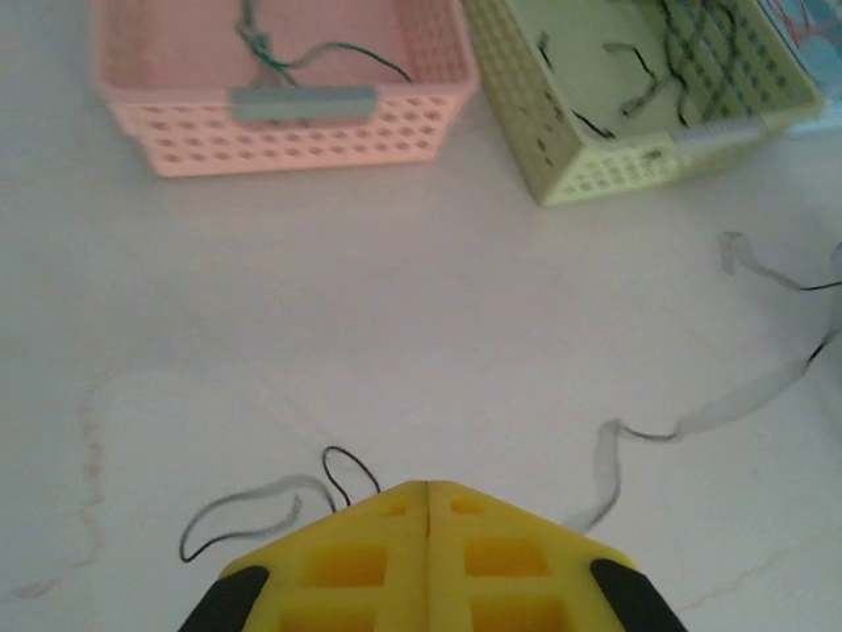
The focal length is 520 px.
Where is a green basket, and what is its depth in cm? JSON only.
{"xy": [562, 62], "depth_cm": 44.3}
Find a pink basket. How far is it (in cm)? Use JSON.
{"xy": [171, 55], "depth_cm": 36.7}
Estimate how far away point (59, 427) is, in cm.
27.3
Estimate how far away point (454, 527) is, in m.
0.073
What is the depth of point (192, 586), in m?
0.259
